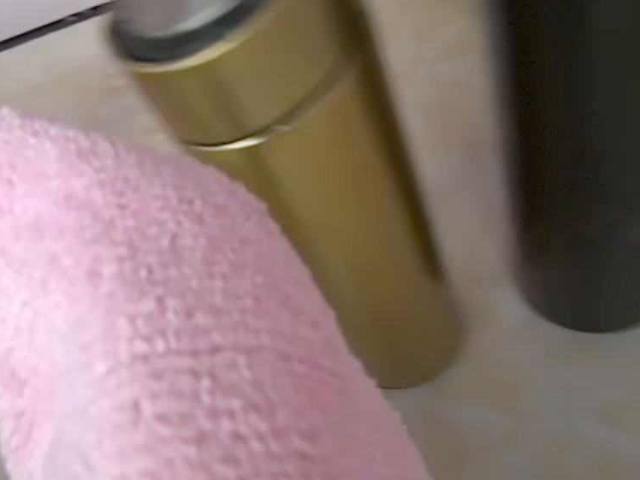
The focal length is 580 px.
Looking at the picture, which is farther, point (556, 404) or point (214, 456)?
point (556, 404)

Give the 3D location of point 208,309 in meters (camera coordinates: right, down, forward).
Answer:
(-0.014, 0.008, 0.068)

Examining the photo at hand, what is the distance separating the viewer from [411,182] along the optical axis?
207mm

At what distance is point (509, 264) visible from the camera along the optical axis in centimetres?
33.3

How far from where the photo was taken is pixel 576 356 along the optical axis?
0.985 feet

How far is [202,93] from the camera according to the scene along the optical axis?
0.146m

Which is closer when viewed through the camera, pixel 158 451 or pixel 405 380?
pixel 158 451

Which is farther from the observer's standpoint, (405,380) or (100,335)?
(405,380)

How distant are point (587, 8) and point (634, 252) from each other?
111 millimetres

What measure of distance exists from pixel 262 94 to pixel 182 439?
106 millimetres

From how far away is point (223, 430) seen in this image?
0.058 metres

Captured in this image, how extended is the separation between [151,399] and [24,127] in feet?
0.150

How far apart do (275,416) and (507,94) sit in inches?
6.34

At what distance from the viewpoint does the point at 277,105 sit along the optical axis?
152 millimetres

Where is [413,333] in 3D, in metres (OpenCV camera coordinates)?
(0.036, 0.038, 0.261)

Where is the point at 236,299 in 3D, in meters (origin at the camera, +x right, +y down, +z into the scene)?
(-0.011, 0.007, 0.070)

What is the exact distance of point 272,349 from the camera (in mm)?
68

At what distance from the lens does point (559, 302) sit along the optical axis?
0.939 ft

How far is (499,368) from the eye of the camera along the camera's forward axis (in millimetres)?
307

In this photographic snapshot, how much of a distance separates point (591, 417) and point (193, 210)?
0.844 feet

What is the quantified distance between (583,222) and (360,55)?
0.366 ft
